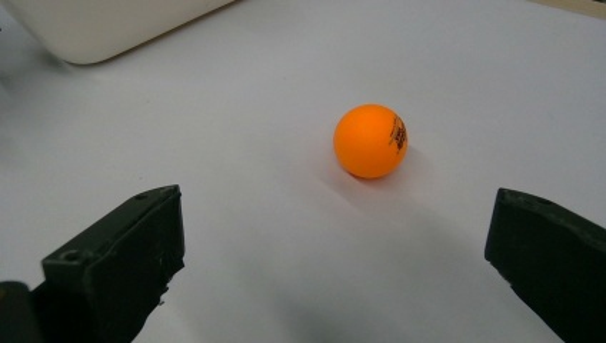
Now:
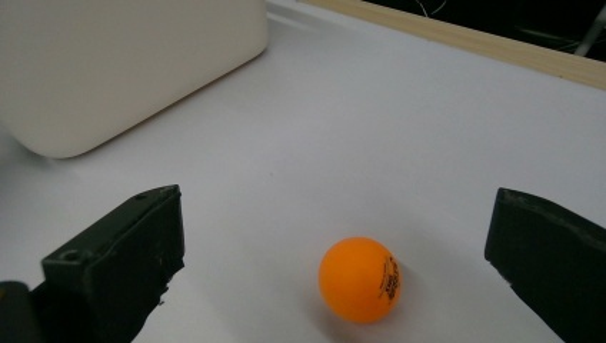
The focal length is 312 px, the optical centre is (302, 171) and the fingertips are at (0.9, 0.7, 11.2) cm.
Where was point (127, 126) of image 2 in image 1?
[144, 39]
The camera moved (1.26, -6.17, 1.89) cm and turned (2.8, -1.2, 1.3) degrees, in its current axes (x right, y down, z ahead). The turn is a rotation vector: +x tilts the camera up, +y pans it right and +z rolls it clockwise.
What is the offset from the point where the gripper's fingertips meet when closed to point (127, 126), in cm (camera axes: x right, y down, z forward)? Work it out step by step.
In image 1: (144, 39)
Lens distortion: small
With the camera's turn undone = (144, 39) rotated by (-2.8, 1.2, -1.3) degrees = (152, 61)
Parallax in y = 61 - 126 = -65 px
Pixels from centre = 61 - 171 = -110 px
Depth = (focal length * move down - pixels from centre * move ahead) / parallax = (312 * (-6.17) - (-110) * 1.89) / (-65) = (-1925.04 - (-207.9)) / (-65) = -1717.14 / (-65) = 26.4 cm
Right of the camera = (x - centre x) * depth / focal length = (127 - 302) * 26.4 / 312 = -14.8 cm
Down from the camera = (y - centre y) * depth / focal length = (126 - 171) * 26.4 / 312 = -3.8 cm
Offset = (right, down, depth) - fingertips = (-14.8, -3.8, 26.4) - (0.9, 0.7, 11.2) = (-15.7, -4.5, 15.2) cm
Between the fingers? no
